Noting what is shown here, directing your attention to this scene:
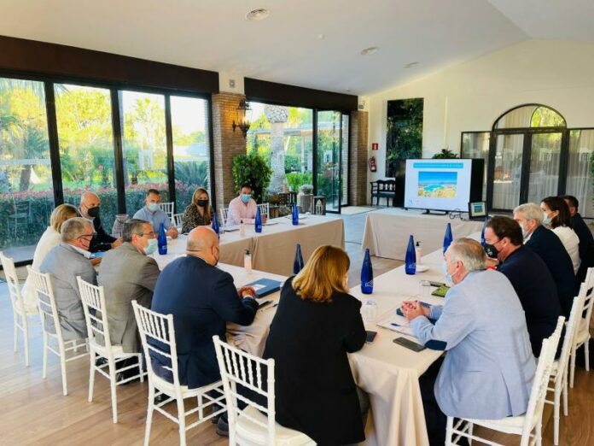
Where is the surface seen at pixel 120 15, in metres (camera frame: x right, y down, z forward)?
(-2.22, -2.61, 5.50)

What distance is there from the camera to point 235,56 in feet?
24.9

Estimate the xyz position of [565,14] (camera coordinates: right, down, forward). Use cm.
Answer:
(427, -332, 696)

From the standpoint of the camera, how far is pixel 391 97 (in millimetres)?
12352

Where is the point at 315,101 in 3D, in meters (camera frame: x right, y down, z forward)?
(0.45, -3.01, 10.83)

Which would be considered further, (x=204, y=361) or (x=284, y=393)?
(x=204, y=361)

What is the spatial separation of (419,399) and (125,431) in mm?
1891

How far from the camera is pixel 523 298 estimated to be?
2438 mm

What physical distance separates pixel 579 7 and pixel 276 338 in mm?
7156

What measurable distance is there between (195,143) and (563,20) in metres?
6.78

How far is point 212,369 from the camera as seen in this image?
2430mm

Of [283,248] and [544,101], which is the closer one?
[283,248]

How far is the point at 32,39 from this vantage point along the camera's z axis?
573 cm

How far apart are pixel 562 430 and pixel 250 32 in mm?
6189

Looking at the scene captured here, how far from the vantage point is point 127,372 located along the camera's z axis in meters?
3.41

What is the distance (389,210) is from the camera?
24.1 feet

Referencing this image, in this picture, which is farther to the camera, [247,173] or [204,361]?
[247,173]

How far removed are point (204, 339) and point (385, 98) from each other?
11290mm

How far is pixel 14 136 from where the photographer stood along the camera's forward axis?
6059 mm

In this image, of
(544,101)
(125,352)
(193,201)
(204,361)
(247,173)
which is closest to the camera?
(204,361)

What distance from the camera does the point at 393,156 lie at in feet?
41.2

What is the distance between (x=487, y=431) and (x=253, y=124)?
809 centimetres

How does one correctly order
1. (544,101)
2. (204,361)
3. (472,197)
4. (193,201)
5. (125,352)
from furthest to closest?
(544,101)
(472,197)
(193,201)
(125,352)
(204,361)
